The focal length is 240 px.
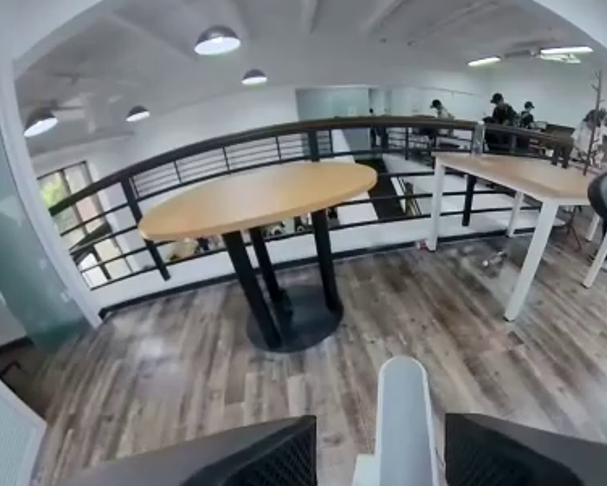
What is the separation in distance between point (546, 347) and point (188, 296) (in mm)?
2397

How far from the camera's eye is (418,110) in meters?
6.514

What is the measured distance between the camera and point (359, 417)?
30.23 inches

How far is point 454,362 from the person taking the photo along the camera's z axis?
862 millimetres

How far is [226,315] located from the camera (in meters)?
1.558

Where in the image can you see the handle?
[406, 483]

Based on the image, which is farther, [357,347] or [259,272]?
[259,272]

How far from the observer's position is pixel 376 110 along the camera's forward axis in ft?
21.892

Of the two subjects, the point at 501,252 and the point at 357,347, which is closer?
the point at 357,347

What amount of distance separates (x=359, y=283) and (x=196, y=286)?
1.277 m

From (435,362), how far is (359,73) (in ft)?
24.543

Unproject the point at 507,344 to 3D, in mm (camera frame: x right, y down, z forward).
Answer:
(992, 478, 846)

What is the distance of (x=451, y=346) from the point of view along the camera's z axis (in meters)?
0.944

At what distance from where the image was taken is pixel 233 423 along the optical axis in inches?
34.43

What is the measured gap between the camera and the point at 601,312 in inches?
30.02

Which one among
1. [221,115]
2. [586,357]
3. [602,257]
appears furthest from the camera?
[221,115]

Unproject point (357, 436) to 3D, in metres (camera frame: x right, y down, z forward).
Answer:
(0.157, 0.703, 0.700)

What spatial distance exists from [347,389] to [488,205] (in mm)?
2309
